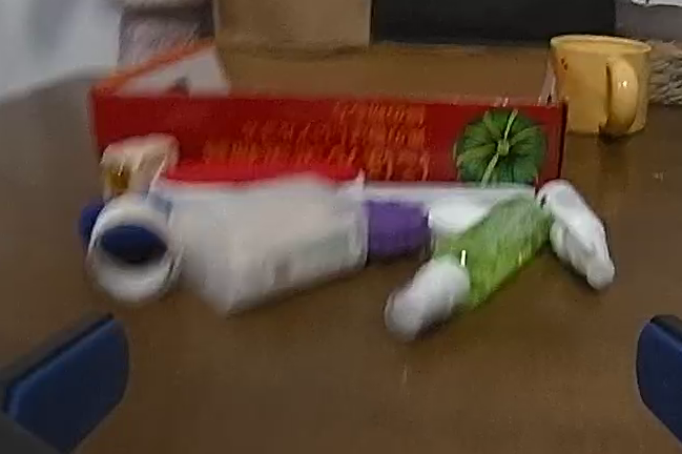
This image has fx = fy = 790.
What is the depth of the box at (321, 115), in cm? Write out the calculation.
True size ≈ 33.0 cm
Opposite edges: (90, 93), (562, 138)
Apparent size = √((562 - 90)² + (138 - 93)²) = 474 px
Distance from the camera = focal length × true size / apparent size = 790 × 33.0 / 474 = 55.0 cm
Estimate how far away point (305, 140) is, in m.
0.521
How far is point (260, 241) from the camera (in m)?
0.373
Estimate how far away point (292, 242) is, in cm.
38.0
